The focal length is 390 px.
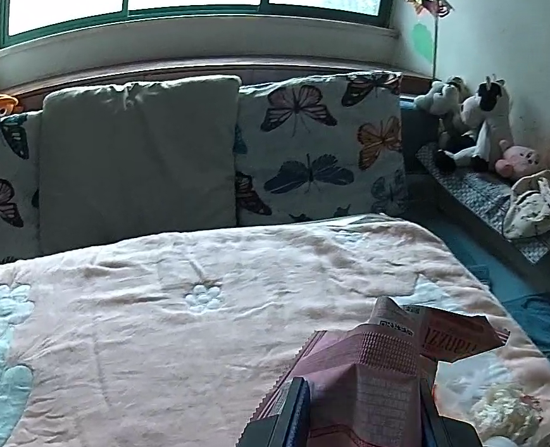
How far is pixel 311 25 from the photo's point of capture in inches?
68.52

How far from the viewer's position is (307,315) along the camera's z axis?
1.246 feet

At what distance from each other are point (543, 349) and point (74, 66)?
2.042 metres

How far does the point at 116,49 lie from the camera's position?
156.2 cm

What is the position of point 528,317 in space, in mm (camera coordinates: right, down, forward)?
(624, 218, 794)

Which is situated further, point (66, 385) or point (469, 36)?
point (469, 36)

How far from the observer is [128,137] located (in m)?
0.993

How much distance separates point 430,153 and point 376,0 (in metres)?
1.145

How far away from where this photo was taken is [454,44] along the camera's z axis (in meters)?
1.423

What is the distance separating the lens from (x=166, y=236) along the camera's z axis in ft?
1.649

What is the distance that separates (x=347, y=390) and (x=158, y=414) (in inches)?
9.33

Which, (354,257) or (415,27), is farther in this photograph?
(415,27)

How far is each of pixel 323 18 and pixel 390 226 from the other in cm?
171.9

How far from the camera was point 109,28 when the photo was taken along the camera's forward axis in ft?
4.960

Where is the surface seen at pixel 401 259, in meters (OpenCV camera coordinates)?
(0.161, 0.044, 0.477)

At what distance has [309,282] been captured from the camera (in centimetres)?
42.8

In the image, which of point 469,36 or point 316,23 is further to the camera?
point 316,23

